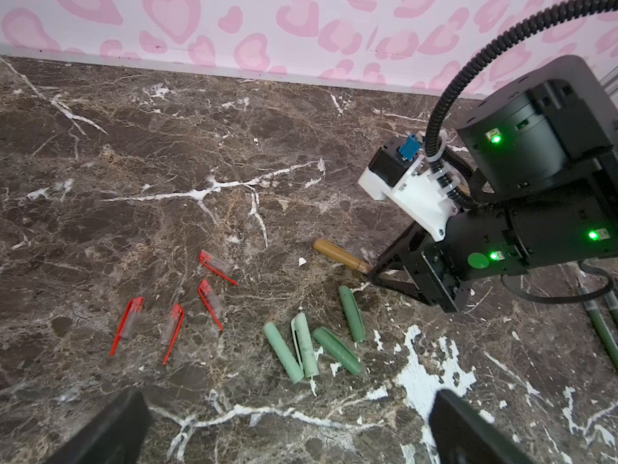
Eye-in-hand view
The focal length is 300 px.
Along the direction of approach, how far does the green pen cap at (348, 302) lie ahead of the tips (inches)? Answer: 8.0
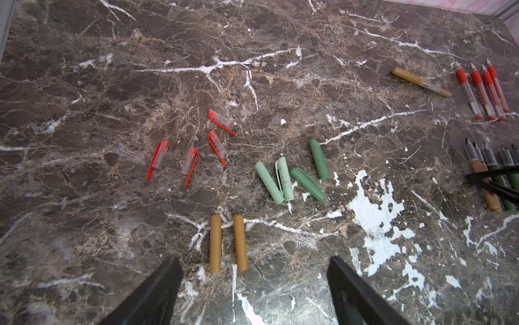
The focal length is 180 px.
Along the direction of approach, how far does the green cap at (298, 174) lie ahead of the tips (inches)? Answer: 6.4
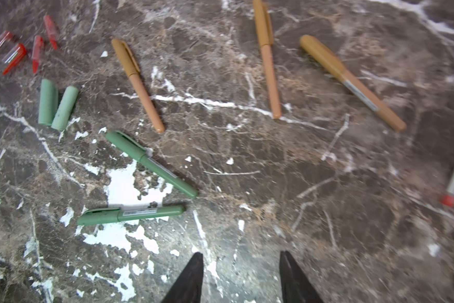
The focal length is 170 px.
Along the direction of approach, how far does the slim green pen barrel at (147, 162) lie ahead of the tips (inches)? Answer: 4.7
